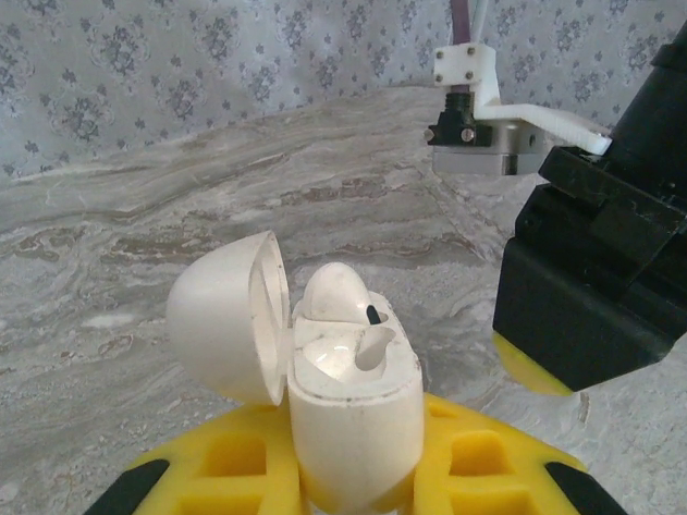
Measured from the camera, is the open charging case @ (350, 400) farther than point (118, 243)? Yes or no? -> No.
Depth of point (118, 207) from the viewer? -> 0.41 m.
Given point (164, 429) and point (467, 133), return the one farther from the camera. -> Point (164, 429).
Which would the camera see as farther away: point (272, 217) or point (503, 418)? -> Point (272, 217).
